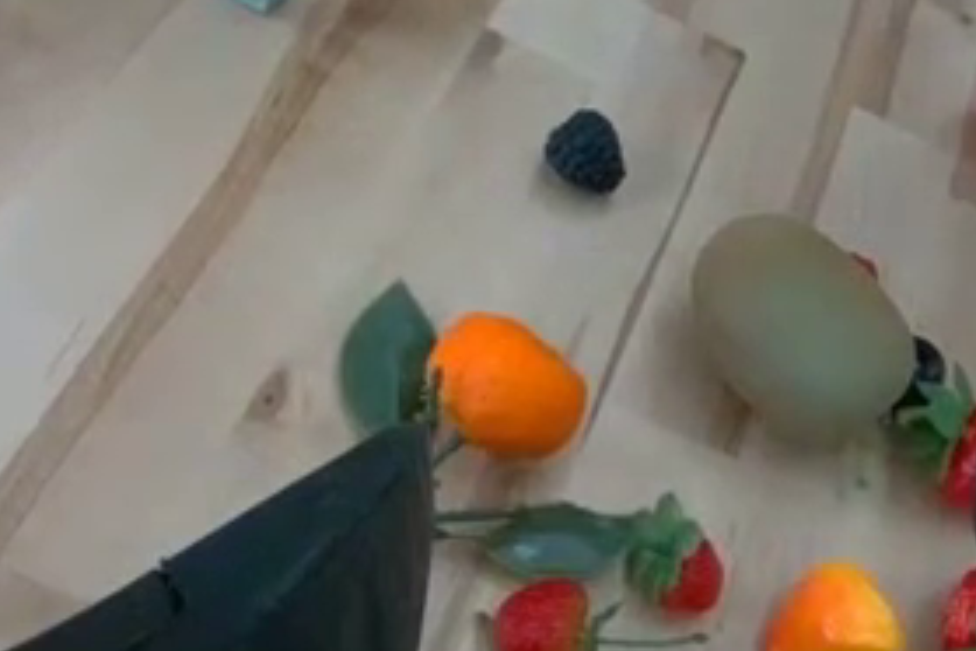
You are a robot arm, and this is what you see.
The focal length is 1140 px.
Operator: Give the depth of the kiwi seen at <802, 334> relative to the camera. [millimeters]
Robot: Estimated at 317 mm.
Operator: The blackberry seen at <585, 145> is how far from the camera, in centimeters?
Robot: Close to 36 cm.
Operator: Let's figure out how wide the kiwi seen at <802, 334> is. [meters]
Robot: Something like 0.07 m.
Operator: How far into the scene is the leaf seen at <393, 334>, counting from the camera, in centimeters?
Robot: It's about 32 cm away.
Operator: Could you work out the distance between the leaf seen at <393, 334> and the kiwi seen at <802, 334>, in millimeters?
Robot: Somewhere around 115 mm.
